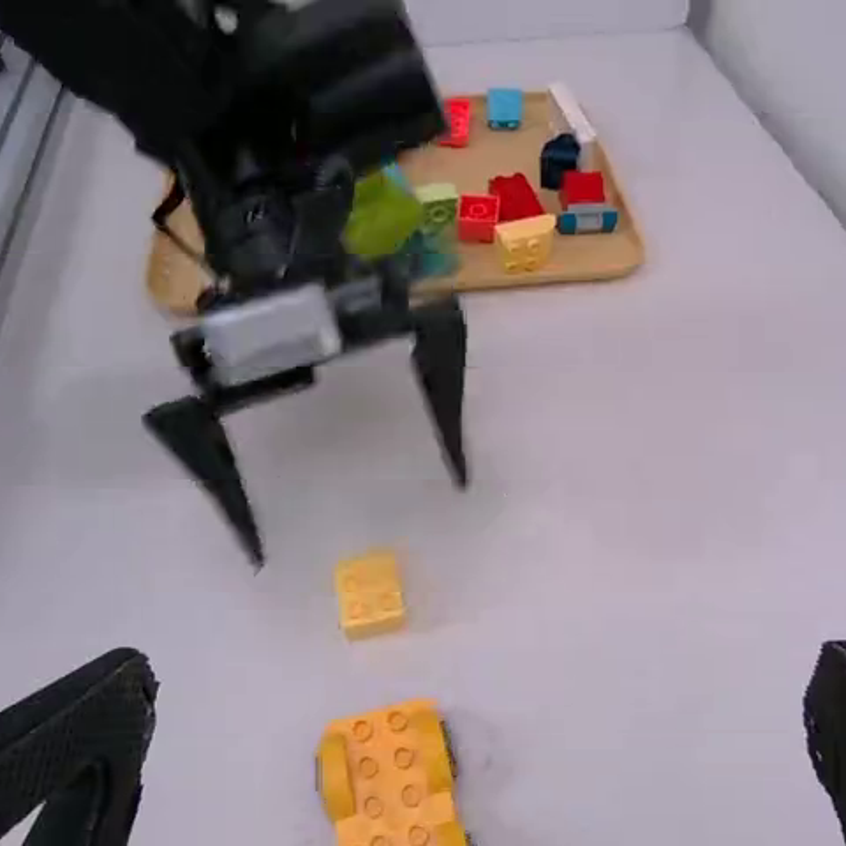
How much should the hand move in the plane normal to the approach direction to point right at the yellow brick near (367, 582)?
left 2.4 inches, then down 6.1 inches

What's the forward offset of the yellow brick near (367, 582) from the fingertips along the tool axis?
8.6 inches

